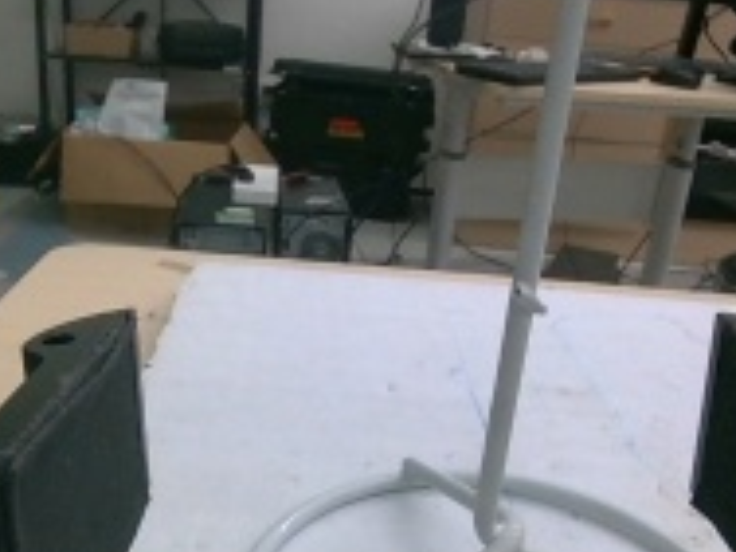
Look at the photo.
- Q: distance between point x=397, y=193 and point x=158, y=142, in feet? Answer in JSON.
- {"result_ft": 2.5}
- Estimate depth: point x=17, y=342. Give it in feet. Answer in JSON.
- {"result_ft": 1.3}
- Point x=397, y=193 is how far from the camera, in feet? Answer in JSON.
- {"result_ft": 9.1}
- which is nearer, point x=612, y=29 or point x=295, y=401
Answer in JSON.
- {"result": "point x=295, y=401"}
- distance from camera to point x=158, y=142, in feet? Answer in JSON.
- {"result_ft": 8.4}
